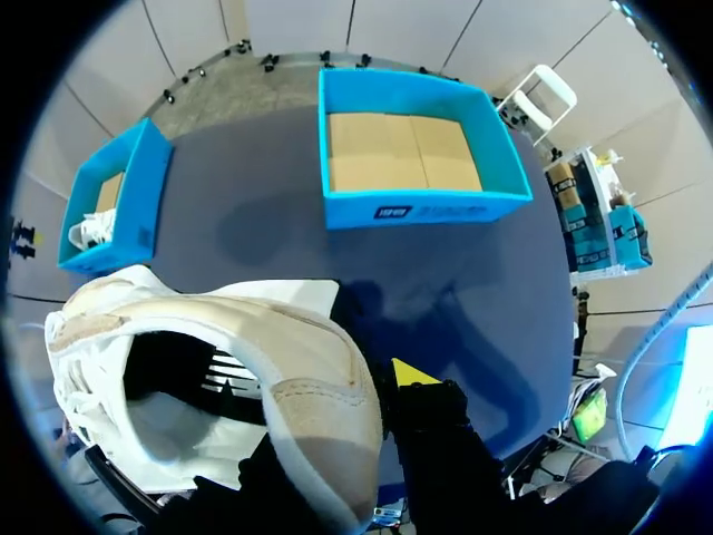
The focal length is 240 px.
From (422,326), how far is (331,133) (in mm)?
443

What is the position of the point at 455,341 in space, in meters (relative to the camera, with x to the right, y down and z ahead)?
(0.166, 0.134, 0.435)

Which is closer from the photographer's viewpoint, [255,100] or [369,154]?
[369,154]

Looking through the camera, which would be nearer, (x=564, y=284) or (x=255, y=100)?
(x=564, y=284)

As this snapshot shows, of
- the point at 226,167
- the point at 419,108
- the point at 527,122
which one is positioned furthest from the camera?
the point at 527,122

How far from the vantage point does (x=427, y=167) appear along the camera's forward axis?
467 mm

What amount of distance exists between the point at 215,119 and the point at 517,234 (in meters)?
1.96

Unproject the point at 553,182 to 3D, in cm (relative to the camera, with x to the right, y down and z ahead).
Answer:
(116.6, -59.2, 109.0)

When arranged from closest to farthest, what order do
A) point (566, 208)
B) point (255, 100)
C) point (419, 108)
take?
point (419, 108) < point (566, 208) < point (255, 100)

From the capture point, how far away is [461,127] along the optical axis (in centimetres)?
50.3

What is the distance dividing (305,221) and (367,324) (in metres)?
0.22

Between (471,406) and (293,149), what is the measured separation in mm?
677

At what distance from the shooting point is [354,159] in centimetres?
44.0

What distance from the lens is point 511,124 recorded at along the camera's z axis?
1.62m

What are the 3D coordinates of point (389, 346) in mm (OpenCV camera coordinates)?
(32, 131, 413)

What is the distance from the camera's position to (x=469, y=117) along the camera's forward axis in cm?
45.9

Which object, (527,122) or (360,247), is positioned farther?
(527,122)

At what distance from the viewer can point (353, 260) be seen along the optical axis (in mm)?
421

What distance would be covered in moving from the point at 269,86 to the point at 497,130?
1810 mm

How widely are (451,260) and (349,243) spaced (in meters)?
0.21

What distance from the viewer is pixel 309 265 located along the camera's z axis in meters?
0.41

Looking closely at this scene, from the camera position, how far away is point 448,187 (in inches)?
18.51

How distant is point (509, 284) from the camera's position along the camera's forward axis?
474mm
